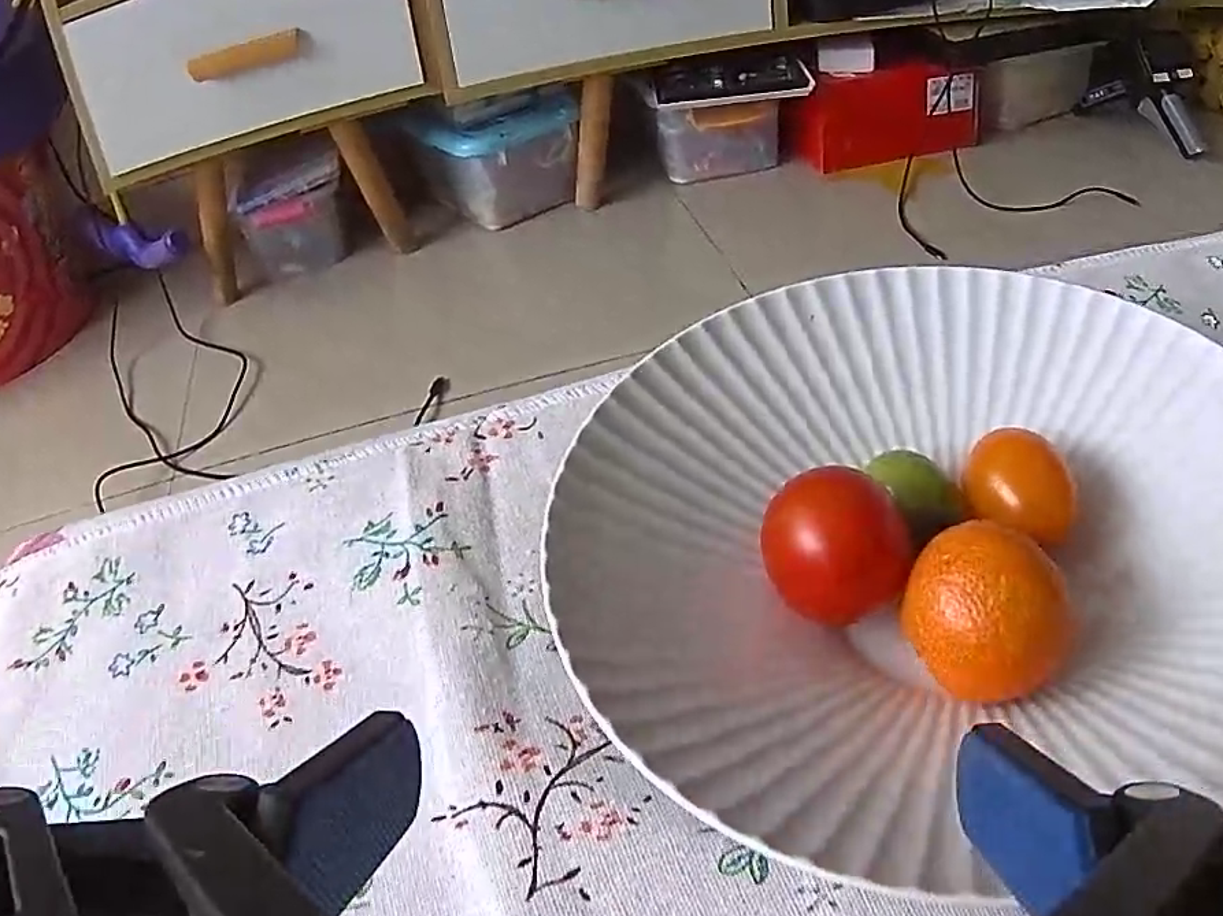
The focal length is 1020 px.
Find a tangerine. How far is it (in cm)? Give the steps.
Location: (989, 622)
Edges: (931, 539), (1042, 684)
Size in pixels = sqrt((1042 - 931)**2 + (684 - 539)**2) = 183 px
True size ~ 4.1 cm
Distance = focal length * true size / size in pixels = 1020 * 4.1 / 183 = 22.9 cm
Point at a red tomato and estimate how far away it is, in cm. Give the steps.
Location: (837, 534)
Edges: (796, 476), (872, 610)
Size in pixels = sqrt((872 - 796)**2 + (610 - 476)**2) = 154 px
True size ~ 3.5 cm
Distance = focal length * true size / size in pixels = 1020 * 3.5 / 154 = 23.2 cm
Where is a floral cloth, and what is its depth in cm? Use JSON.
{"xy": [221, 627], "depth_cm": 28.1}
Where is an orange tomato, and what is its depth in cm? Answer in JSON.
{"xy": [1019, 485], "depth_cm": 24.9}
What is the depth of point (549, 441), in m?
0.328
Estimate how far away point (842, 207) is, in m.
1.109
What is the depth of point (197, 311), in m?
1.061
